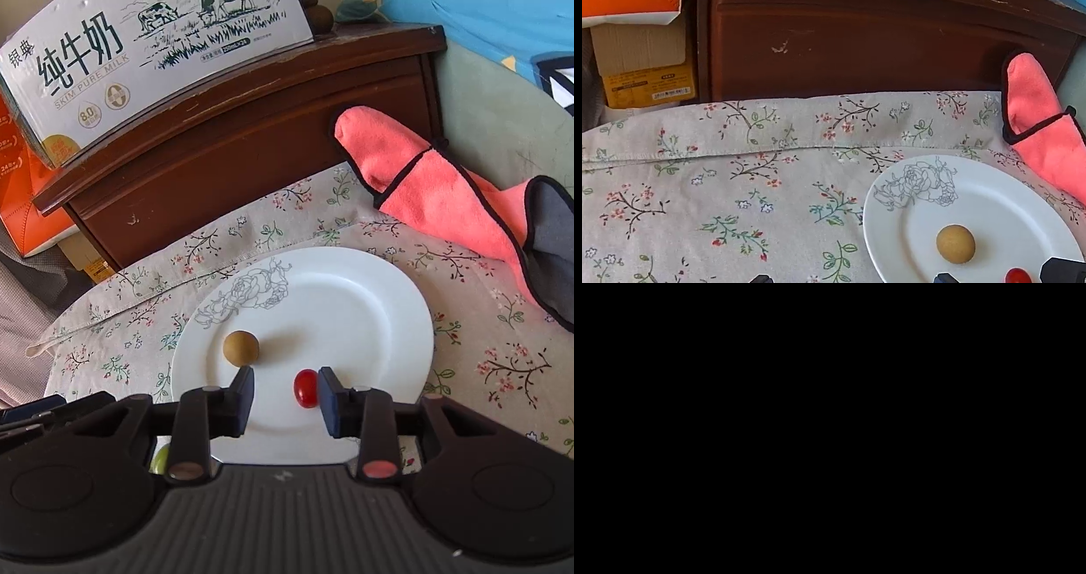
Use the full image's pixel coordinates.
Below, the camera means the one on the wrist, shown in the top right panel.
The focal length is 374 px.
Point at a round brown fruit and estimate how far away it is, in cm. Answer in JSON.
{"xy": [955, 242], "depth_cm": 27.0}
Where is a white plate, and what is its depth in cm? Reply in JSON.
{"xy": [953, 173], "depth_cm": 34.1}
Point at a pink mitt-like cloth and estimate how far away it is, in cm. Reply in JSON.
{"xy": [1054, 147], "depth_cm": 39.5}
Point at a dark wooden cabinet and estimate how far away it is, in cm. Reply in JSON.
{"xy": [879, 36], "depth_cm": 32.9}
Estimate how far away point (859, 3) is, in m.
0.298
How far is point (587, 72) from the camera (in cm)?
37.1
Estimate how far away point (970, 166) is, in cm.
35.1
